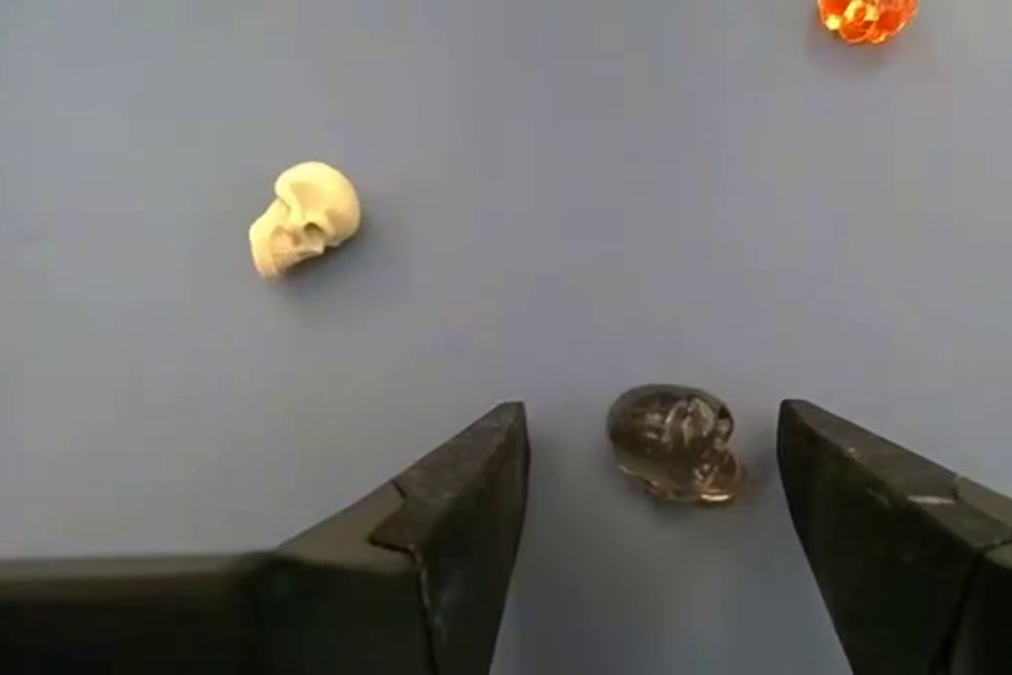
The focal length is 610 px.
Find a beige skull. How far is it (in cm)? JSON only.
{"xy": [308, 222], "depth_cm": 11.5}
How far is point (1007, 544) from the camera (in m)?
0.06
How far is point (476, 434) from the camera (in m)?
0.09
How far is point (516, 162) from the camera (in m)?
0.14
